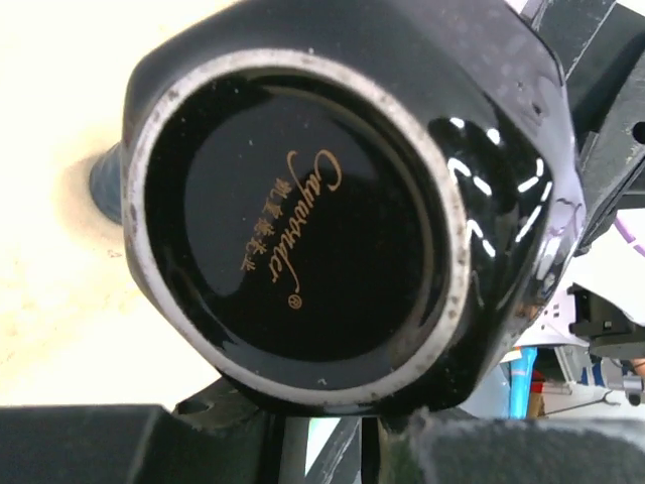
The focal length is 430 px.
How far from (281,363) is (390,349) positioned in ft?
0.064

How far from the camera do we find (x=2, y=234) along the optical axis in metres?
0.381

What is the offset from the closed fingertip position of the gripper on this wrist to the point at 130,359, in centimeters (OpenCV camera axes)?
(-19.3, 9.0, 29.2)

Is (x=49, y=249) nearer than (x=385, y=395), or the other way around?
(x=385, y=395)

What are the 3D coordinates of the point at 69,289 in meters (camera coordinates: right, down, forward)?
(-0.229, 0.044, 0.411)

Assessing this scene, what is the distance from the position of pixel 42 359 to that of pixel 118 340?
63mm

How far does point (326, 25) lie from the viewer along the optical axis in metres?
0.059

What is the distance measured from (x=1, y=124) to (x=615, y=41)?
45.2 cm

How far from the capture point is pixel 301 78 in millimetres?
61

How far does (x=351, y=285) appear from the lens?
0.228 ft

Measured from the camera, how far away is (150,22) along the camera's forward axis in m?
0.508

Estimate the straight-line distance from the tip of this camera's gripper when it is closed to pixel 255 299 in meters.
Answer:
0.076

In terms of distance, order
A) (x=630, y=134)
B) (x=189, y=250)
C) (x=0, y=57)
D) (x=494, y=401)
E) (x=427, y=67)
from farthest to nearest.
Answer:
(x=494, y=401)
(x=0, y=57)
(x=630, y=134)
(x=189, y=250)
(x=427, y=67)

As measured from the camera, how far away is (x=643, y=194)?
0.233m

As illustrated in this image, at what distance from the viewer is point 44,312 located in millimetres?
395

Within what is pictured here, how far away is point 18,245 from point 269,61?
41.3cm

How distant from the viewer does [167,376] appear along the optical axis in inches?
18.27

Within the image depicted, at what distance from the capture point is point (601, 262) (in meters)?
0.360

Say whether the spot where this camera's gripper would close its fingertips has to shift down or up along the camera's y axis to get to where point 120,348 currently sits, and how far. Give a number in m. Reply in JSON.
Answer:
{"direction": "down", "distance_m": 0.078}

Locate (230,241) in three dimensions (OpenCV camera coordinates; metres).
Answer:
(-0.015, 0.000, 0.075)

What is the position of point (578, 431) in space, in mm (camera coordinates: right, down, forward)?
(20, 14, 31)

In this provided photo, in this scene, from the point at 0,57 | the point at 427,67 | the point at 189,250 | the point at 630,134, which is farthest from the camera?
the point at 0,57

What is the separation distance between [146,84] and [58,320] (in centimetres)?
40.2

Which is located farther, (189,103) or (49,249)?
(49,249)

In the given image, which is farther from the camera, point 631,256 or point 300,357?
point 631,256

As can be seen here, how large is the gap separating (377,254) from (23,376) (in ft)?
1.367

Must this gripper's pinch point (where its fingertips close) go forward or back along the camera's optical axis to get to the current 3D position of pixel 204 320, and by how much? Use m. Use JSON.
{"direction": "back", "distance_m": 0.070}
